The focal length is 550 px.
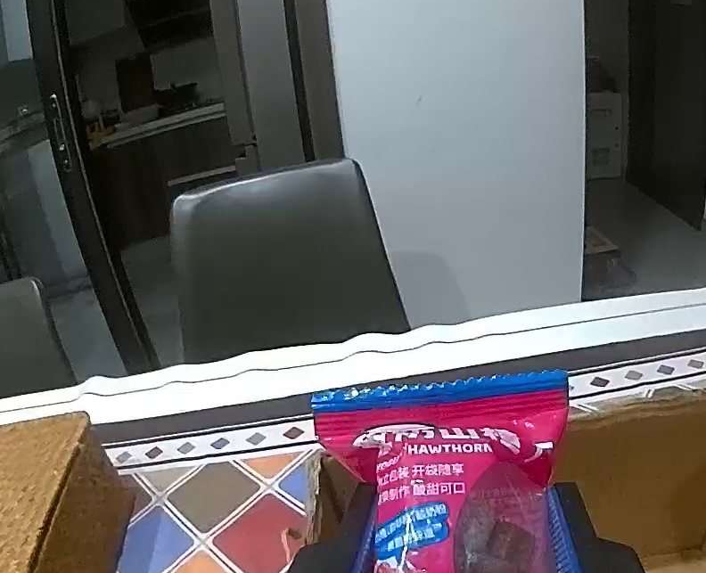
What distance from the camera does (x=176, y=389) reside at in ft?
1.951

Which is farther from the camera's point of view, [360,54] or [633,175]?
[633,175]

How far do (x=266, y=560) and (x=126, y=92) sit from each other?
370.8cm

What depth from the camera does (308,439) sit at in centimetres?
48.0

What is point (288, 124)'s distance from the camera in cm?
138.5

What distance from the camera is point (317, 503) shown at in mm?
215

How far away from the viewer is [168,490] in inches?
17.66

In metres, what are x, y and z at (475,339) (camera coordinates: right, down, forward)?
(0.131, 0.056, 0.576)

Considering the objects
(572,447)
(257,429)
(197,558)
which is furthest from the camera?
(257,429)

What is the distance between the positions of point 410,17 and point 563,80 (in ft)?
1.304

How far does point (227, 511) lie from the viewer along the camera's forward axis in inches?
16.38

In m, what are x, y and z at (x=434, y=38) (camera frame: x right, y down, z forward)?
(0.162, -0.573, 1.162)

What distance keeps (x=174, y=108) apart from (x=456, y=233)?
2.667 meters

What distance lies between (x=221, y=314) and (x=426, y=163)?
62.2 centimetres

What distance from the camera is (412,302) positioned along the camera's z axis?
1460 mm

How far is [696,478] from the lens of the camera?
0.246 meters

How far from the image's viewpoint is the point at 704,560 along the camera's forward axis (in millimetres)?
269

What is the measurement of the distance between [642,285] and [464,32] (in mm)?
1397

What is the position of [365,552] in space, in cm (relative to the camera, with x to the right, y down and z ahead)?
(0.1, 4.5, 8.7)

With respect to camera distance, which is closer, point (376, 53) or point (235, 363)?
point (235, 363)

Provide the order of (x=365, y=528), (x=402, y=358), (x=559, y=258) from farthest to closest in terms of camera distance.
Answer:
(x=559, y=258)
(x=402, y=358)
(x=365, y=528)

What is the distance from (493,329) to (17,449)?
49.3cm

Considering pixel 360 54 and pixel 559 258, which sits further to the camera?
pixel 559 258
